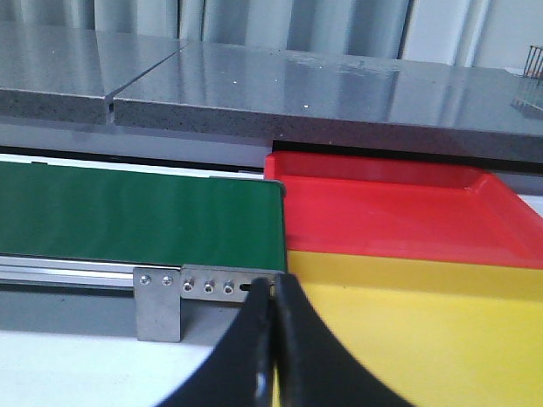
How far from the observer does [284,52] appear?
1049 mm

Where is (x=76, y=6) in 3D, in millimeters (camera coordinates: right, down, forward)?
(-512, -518, 1126)

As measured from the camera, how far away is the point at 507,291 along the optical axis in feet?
1.35

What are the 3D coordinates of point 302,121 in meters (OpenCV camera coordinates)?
(0.041, -0.111, 0.580)

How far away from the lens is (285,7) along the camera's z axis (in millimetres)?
1145

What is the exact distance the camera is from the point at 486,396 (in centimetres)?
31.4

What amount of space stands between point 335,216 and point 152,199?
0.770ft

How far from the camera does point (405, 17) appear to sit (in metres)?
1.13

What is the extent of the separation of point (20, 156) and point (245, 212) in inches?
16.18

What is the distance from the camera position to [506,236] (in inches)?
20.57

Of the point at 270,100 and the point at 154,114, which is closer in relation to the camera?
the point at 154,114

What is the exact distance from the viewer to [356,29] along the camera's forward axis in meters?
1.17

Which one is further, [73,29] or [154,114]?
[73,29]

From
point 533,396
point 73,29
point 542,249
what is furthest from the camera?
point 73,29

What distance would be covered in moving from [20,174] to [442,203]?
19.83 inches

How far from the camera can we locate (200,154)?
626 millimetres

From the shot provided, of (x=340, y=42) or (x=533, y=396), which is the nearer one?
(x=533, y=396)

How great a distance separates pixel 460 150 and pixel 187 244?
0.43 m

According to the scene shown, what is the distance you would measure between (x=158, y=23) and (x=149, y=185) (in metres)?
0.87

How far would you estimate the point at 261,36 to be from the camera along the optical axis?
118.7cm

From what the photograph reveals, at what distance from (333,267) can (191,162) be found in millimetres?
313

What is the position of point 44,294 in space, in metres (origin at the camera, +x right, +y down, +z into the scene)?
(-0.194, 0.078, 0.372)

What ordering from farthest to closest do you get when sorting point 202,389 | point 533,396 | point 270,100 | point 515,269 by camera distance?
point 270,100, point 515,269, point 533,396, point 202,389
